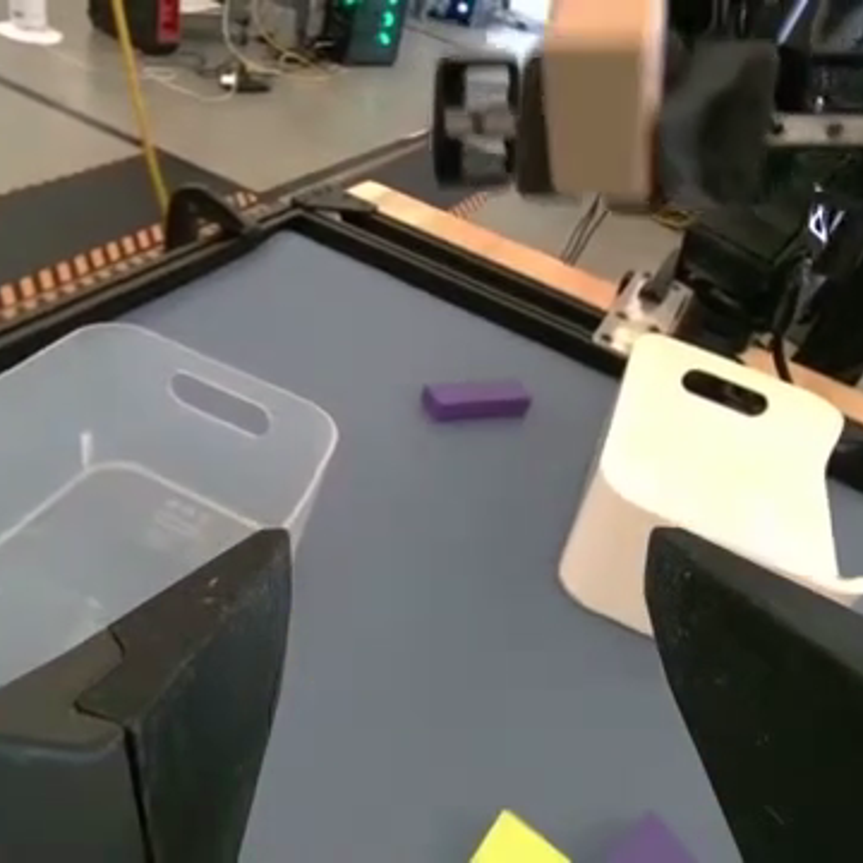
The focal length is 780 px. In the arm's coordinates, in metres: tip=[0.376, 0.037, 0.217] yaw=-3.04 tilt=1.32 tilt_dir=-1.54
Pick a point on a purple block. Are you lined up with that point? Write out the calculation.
Purple block: pixel (478, 401)
Where the gripper would land if lowered vertically: below the image
Offset right in the image ≈ 0.092 m
Offset up in the image ≈ 0.368 m
Image right, in the arm's axes = (cos(yaw), sin(yaw)) = (cos(-3.04), sin(-3.04)) = (-0.995, -0.101)
Image up, in the arm's axes = (-sin(yaw), cos(yaw)) = (0.101, -0.995)
Move = offset right * image right + offset up * image up = 0.092 * (-0.995, -0.101) + 0.368 * (0.101, -0.995) = (-0.054, -0.375) m
Goal = tip + move = (0.376, 0.037) + (-0.054, -0.375) = (0.322, -0.338) m
Distance to move = sqrt((-0.054)^2 + (-0.375)^2) = 0.379 m
Lined up (within 0.02 m)? 0.379 >= 0.02, so no
